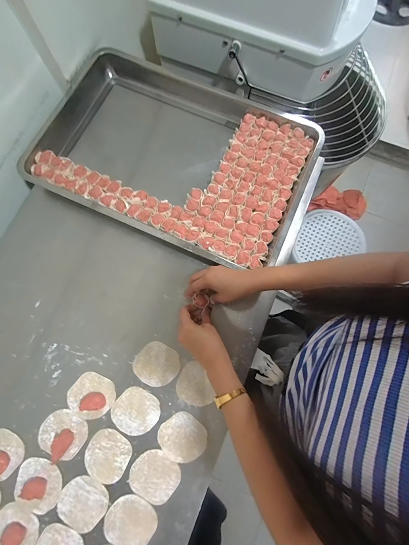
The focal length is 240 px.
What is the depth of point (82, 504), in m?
0.434
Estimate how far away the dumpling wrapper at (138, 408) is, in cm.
46.8
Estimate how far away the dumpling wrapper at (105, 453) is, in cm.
45.3
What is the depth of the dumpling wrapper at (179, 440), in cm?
45.8
